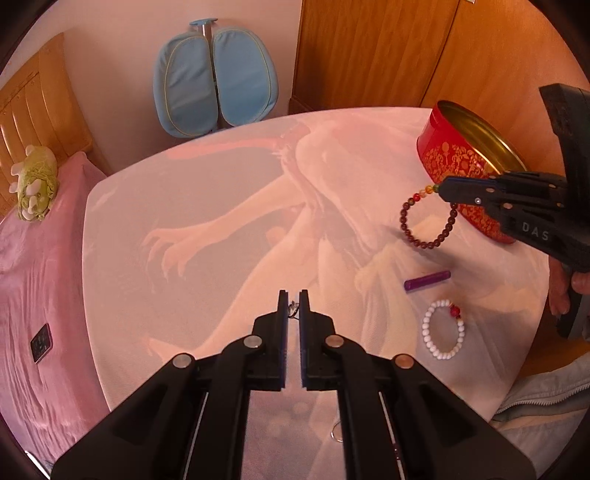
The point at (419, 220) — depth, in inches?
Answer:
That's 9.0 inches.
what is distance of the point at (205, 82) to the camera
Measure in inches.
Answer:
22.5 inches.
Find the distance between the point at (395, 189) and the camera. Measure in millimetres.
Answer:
Close to 250 millimetres.
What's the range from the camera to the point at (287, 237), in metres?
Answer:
I'd estimate 0.203 metres.
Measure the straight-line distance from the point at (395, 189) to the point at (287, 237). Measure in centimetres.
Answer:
Around 15.1 centimetres, point to point.
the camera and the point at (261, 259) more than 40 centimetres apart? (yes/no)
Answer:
No
